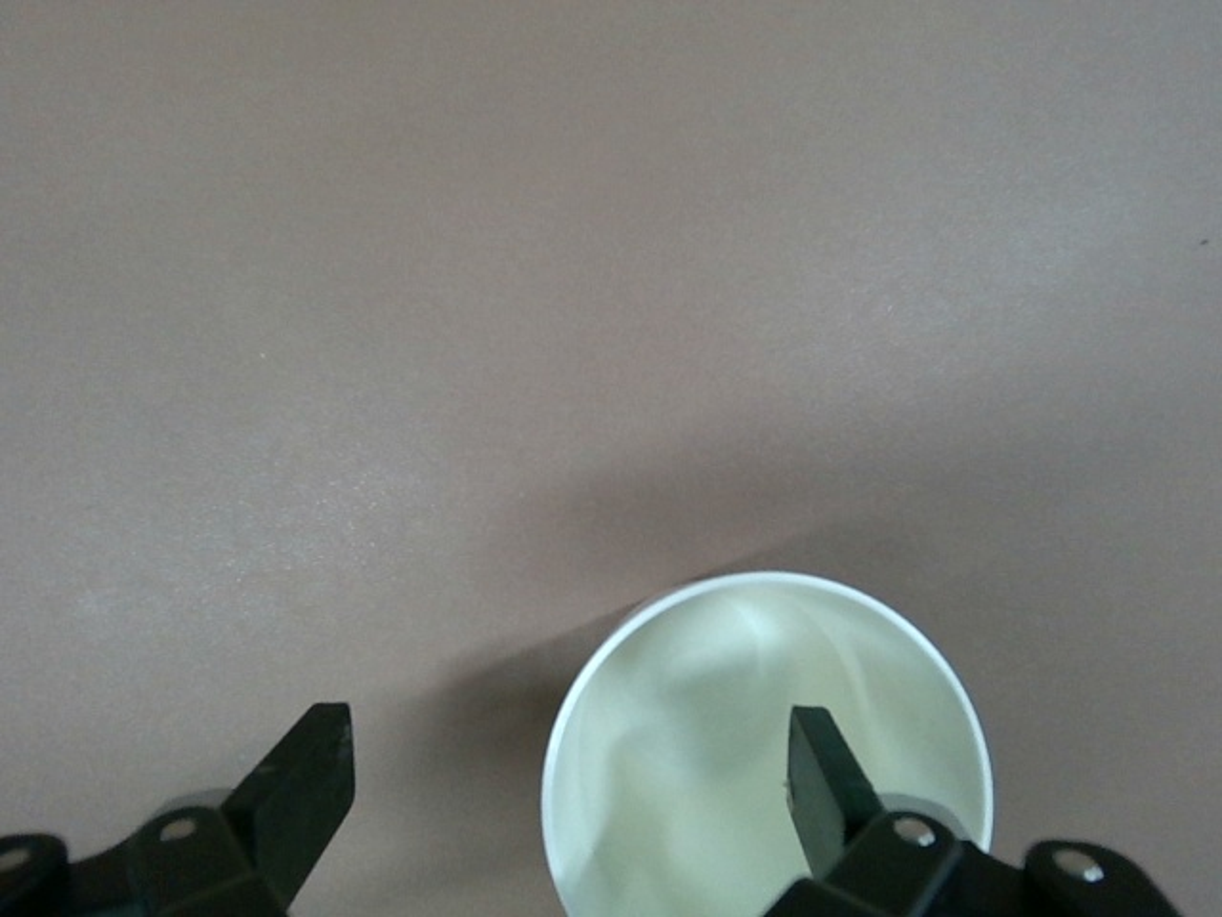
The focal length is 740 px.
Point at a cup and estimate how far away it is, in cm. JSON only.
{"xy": [669, 822], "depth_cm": 18.5}
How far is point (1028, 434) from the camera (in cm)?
22.0
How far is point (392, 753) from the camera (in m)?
0.200
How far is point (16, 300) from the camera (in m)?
0.202
